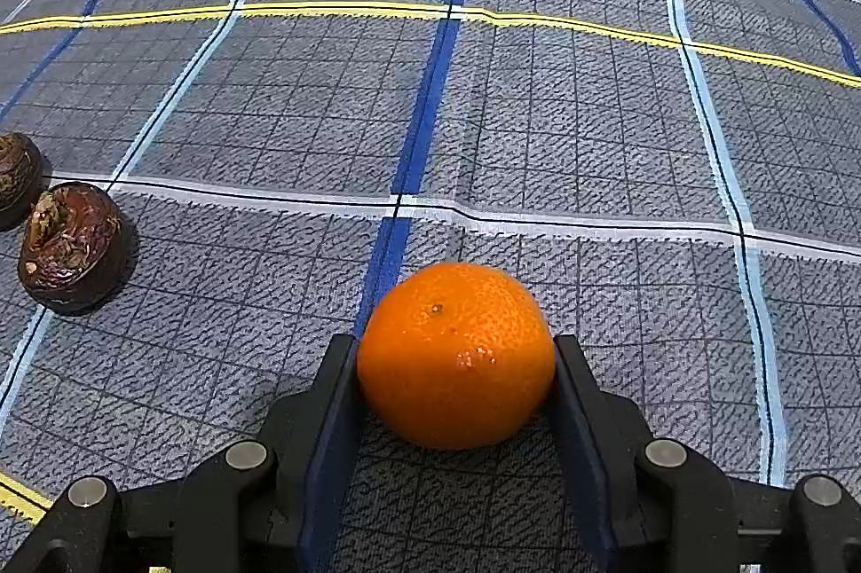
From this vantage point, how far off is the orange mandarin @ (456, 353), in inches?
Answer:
3.7in
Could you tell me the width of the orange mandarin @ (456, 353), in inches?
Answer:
1.5in
